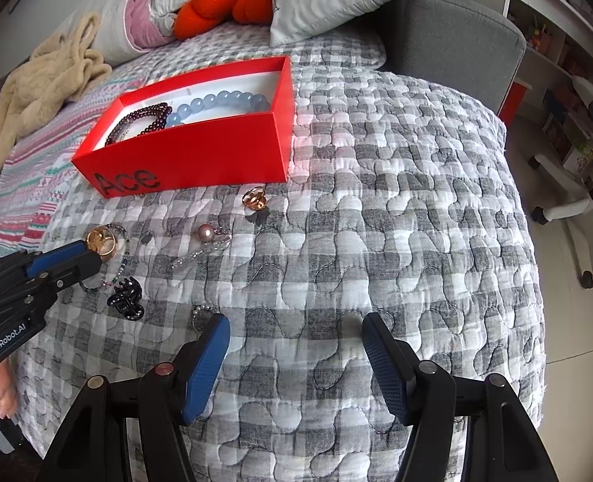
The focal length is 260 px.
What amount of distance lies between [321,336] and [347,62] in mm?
366

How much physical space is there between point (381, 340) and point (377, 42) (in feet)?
1.537

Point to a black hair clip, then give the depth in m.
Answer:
(126, 298), 0.126 m

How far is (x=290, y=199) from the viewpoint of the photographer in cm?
16.5

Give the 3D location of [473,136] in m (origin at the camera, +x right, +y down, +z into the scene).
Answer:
(0.171, -0.104, 0.187)

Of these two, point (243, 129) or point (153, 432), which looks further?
point (243, 129)

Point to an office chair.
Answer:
(574,204)

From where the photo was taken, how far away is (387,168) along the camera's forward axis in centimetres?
17.1

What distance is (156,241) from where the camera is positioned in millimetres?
161

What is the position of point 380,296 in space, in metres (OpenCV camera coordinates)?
(0.045, 0.030, 0.130)

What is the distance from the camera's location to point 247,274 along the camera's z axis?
0.466 ft

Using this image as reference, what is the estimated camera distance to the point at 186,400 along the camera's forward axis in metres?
0.062

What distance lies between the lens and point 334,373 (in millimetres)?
113

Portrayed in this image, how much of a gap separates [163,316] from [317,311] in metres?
0.091

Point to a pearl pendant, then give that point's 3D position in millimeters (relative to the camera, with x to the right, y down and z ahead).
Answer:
[207, 233], at (-55, -5, 152)

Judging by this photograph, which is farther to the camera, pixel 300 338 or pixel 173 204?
pixel 173 204

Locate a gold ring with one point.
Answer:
[255, 198]

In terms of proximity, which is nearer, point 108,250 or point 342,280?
point 342,280

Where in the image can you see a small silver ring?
[199,316]

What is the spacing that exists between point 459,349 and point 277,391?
0.100 metres

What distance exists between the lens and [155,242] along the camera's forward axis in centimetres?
16.0

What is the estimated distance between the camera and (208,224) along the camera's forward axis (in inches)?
6.37

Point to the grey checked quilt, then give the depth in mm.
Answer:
[388,221], 150 mm
